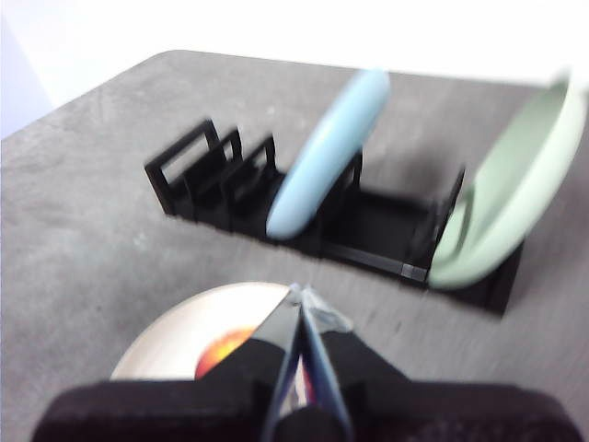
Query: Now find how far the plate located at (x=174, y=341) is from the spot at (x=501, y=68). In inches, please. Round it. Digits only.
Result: 25
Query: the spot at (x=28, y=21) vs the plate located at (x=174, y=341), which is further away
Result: spot at (x=28, y=21)
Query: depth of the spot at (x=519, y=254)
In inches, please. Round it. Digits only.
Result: 13
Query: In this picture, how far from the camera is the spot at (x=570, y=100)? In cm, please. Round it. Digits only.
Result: 26
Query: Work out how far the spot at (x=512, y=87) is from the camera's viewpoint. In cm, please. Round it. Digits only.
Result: 66
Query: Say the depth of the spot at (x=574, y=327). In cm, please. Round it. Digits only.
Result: 35
